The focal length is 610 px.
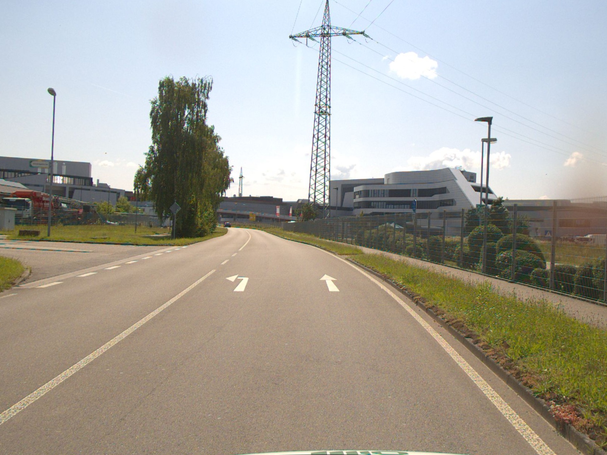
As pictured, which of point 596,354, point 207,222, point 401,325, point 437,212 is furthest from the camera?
point 207,222

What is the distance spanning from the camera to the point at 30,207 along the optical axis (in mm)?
64343

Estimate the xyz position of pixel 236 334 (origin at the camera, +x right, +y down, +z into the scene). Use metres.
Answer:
(-0.94, 1.43, 8.65)

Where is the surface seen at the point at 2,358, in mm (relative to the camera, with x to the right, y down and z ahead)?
(-3374, 1399, 7003)

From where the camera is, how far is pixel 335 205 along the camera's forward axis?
5949cm

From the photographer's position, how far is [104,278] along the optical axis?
1769 cm

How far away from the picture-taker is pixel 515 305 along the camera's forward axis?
10.1 m

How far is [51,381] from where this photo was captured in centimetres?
601

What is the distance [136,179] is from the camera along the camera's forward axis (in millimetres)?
58441

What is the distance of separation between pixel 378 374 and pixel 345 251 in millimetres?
25951

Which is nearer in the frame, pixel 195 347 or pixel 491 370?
pixel 491 370

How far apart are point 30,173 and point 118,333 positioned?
3022 centimetres

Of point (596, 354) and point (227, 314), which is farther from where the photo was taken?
point (227, 314)

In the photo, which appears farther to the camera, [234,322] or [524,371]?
[234,322]

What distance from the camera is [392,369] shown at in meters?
6.51

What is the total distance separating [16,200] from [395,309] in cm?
6066

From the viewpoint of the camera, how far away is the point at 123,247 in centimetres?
3367

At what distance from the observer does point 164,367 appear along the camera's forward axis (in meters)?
6.64

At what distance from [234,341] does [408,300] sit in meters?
5.47

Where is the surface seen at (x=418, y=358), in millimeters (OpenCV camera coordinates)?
(1340, 1451, 7089)

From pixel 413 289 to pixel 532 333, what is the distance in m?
6.21

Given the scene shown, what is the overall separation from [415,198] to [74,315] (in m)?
22.1

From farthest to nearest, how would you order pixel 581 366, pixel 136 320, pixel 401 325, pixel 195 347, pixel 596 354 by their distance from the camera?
pixel 136 320 > pixel 401 325 > pixel 195 347 > pixel 596 354 > pixel 581 366
